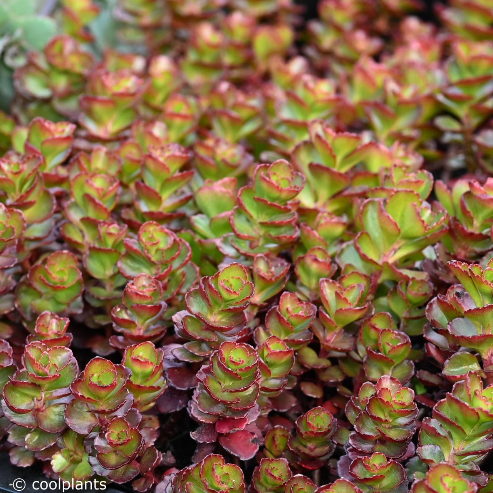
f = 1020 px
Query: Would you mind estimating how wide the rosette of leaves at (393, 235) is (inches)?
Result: 1.4 in
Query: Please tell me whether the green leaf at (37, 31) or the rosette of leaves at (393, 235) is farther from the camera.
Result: the green leaf
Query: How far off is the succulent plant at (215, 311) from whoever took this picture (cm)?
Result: 30.2 cm
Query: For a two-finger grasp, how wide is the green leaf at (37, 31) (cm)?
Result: 1.7 cm
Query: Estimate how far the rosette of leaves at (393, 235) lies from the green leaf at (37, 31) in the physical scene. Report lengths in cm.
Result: 21.6 cm
